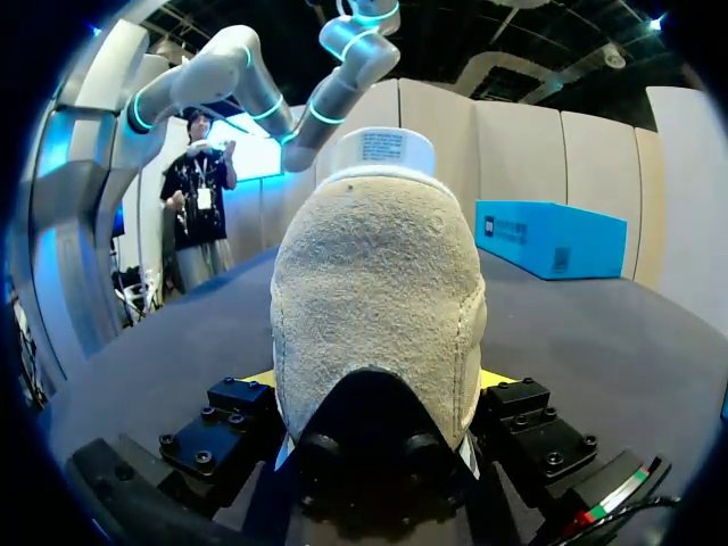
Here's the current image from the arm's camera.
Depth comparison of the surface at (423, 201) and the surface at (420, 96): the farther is the surface at (420, 96).
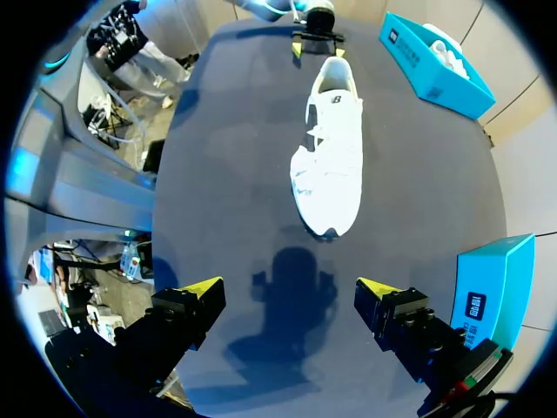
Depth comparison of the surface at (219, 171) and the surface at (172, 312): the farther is the surface at (219, 171).
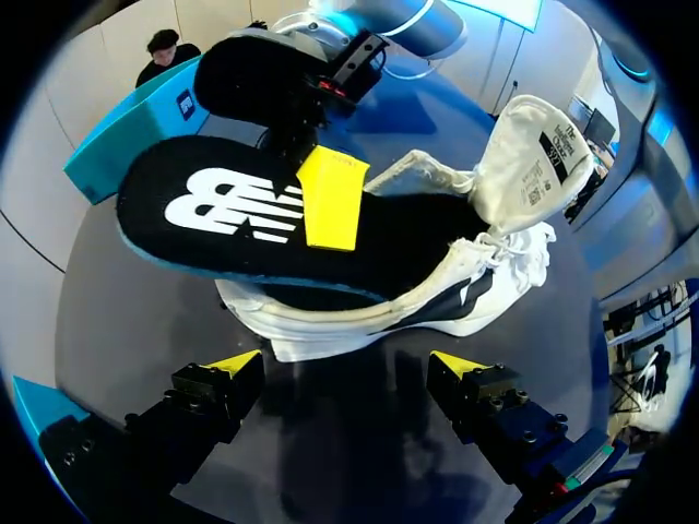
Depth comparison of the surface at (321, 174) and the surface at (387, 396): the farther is the surface at (387, 396).
